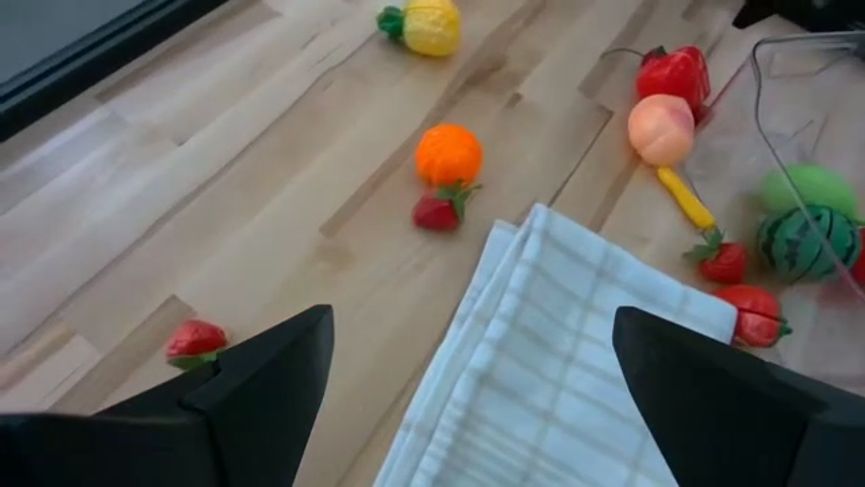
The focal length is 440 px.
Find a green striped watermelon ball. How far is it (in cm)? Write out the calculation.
Pixel: (798, 257)
Edge pixels: (802, 210), (815, 277)
Span in pixels = sqrt((815 - 802)**2 + (277 - 210)**2) = 68 px
True span ~ 5.3 cm
Distance from the camera = focal length * true span / span in pixels = 440 * 5.3 / 68 = 34.3 cm
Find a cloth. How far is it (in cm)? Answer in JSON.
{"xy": [523, 418], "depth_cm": 26.7}
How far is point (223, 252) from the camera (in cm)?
31.2
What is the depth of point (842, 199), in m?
0.349
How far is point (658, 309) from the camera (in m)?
0.301
